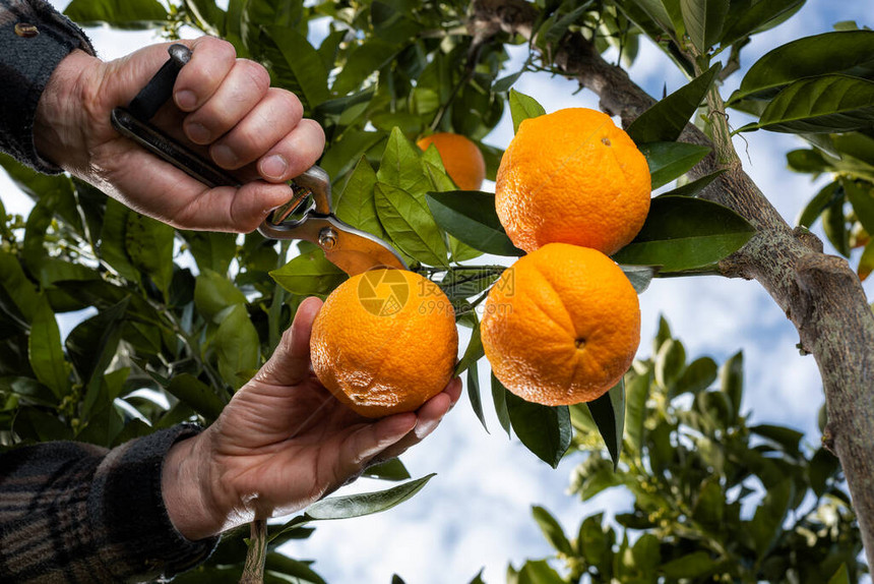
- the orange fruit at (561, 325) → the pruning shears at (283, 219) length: 202 millimetres.
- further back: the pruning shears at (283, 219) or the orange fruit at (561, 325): The pruning shears.
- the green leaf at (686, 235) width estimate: 36 millimetres.
